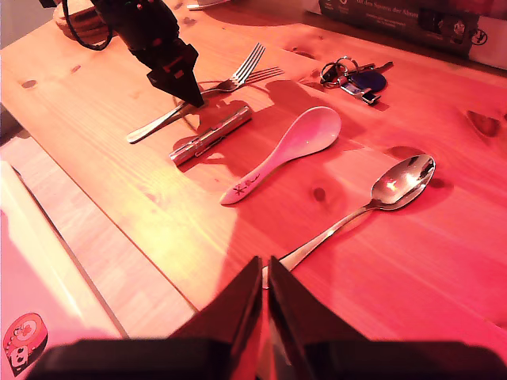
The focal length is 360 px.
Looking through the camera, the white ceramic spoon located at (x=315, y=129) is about 37.9 centimeters away.
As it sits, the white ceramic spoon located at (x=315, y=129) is 4.1 centimeters tall.
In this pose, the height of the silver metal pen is 1.6 centimeters.
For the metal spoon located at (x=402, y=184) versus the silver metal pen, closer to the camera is the metal spoon.
